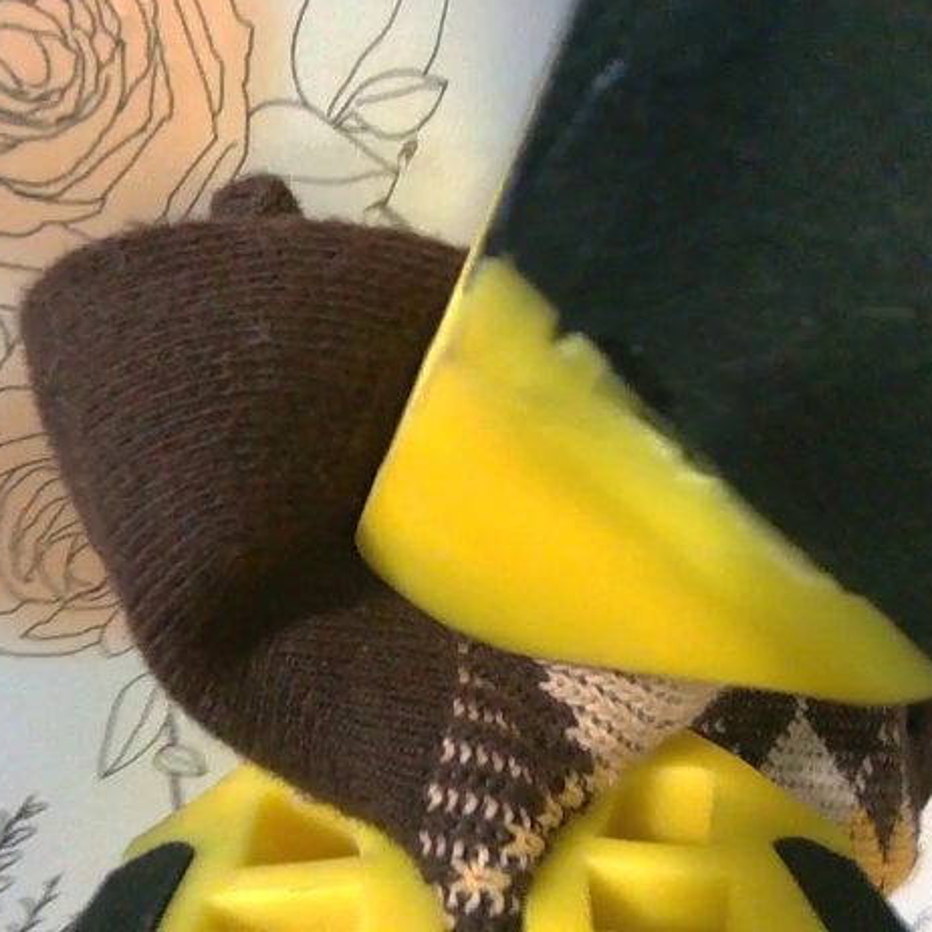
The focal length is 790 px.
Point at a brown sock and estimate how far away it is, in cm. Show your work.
Pixel: (226, 362)
Opposite edges: (169, 227), (538, 858)
Apparent size = sqrt((538 - 169)^2 + (858 - 227)^2) = 731 px
Real size: about 5.7 cm
Distance from the camera = focal length * real size / apparent size = 790 * 5.7 / 731 = 6.2 cm
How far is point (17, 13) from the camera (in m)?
0.06
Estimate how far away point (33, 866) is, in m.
0.08
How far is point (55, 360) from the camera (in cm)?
6.3
